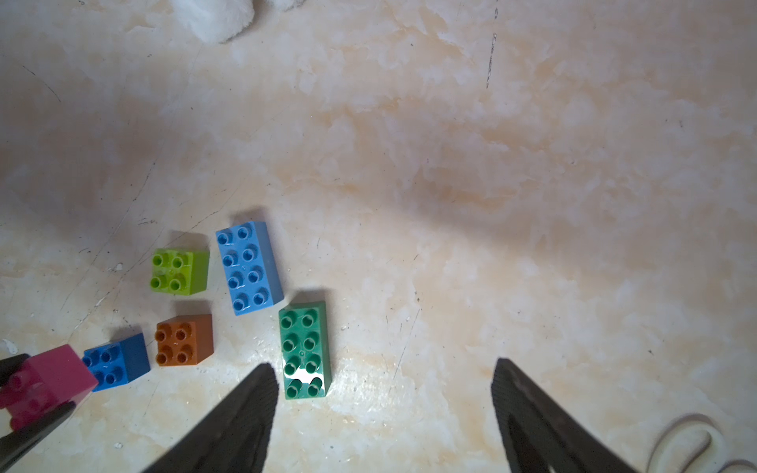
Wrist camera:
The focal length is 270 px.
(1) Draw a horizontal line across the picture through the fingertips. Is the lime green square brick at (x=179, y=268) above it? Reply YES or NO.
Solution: YES
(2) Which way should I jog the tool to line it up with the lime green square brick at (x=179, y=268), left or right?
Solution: Left
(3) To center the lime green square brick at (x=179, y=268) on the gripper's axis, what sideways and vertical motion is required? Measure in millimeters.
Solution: 157 millimeters left, then 27 millimeters down
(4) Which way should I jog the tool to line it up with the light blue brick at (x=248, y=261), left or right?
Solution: Left
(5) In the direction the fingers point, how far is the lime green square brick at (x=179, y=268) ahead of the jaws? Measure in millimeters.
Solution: 109 millimeters
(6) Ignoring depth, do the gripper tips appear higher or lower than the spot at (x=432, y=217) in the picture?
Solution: Lower
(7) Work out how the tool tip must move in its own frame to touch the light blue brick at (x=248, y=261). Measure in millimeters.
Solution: 102 millimeters left, then 22 millimeters down, then 110 millimeters forward
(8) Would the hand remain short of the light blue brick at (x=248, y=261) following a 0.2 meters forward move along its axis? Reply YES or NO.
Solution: NO
